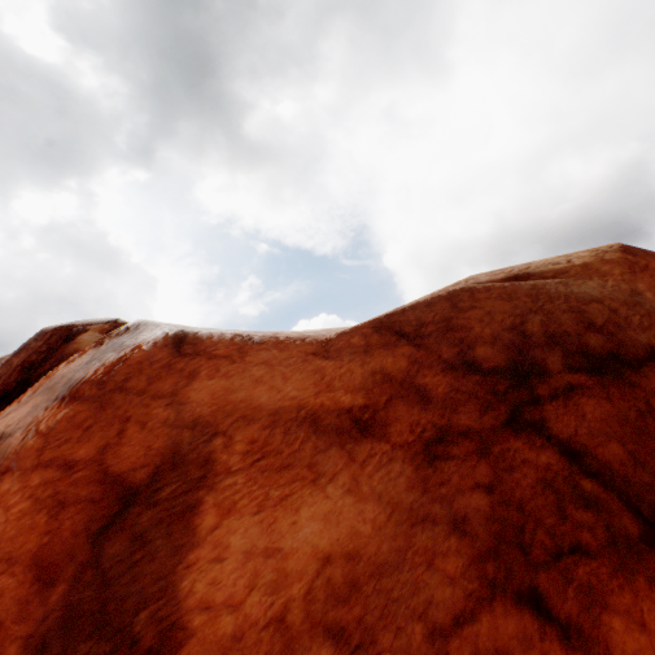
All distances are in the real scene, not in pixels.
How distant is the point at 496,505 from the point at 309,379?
165cm

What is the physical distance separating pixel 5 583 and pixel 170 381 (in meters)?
1.52

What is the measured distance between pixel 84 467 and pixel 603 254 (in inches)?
174

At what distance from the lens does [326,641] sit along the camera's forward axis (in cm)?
211

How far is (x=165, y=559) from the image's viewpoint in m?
2.23

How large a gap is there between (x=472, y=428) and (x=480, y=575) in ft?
3.43

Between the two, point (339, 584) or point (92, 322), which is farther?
point (92, 322)

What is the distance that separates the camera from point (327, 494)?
2.77m

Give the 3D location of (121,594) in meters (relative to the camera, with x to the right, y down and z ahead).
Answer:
(-0.97, 1.25, 2.06)

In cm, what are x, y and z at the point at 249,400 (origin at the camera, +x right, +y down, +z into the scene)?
(-60, 56, 328)

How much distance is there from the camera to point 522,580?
2.22 metres

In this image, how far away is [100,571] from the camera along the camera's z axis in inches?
83.6

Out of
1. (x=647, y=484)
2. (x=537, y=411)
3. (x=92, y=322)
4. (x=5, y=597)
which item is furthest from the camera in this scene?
(x=92, y=322)

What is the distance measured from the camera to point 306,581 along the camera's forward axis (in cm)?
231

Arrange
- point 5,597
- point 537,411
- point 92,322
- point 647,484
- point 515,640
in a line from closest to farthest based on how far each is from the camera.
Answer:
point 515,640 < point 5,597 < point 647,484 < point 537,411 < point 92,322

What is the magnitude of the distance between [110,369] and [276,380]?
1411 mm

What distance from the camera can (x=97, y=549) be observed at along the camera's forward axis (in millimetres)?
2212

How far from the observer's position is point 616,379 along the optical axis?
288 centimetres

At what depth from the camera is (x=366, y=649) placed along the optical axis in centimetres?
210

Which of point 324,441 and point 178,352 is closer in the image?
point 324,441

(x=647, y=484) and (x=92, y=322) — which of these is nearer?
(x=647, y=484)

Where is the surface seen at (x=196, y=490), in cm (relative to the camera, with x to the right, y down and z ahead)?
(-78, 97, 257)

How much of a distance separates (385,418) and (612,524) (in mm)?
1510
